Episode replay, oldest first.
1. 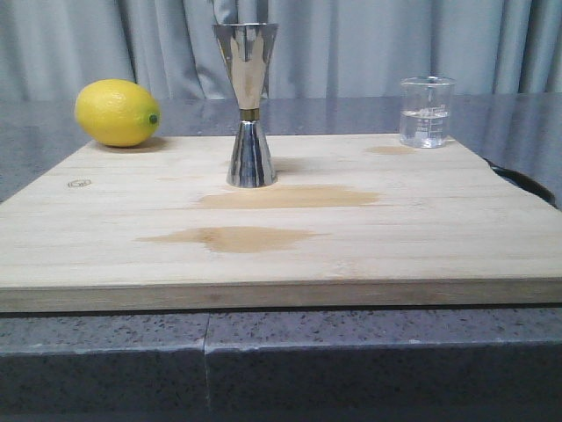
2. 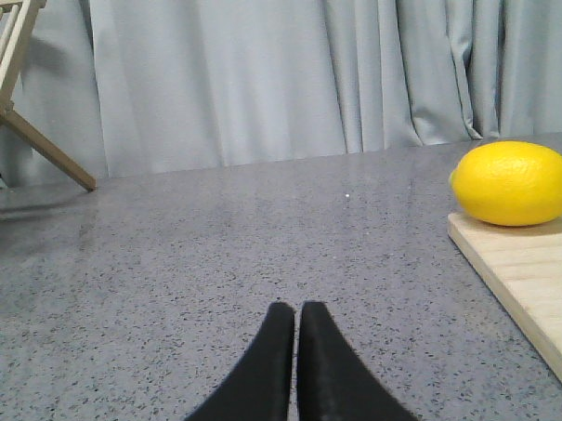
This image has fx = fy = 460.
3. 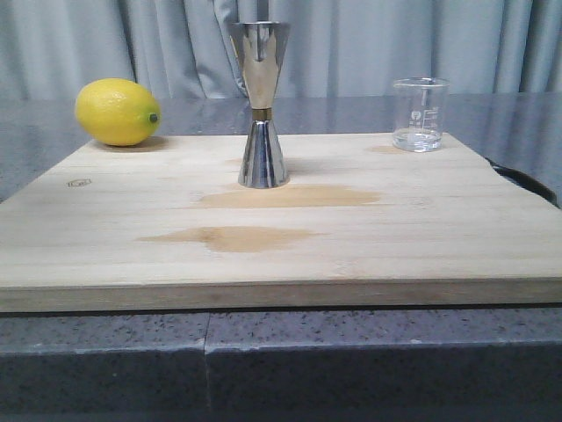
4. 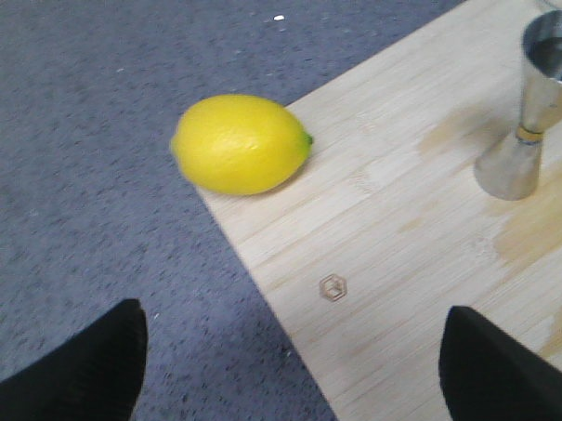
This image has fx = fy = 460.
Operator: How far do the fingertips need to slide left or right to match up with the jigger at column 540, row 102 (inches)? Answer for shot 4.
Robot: Right 4.8 inches
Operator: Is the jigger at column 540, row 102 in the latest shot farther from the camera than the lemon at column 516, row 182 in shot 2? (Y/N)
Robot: N
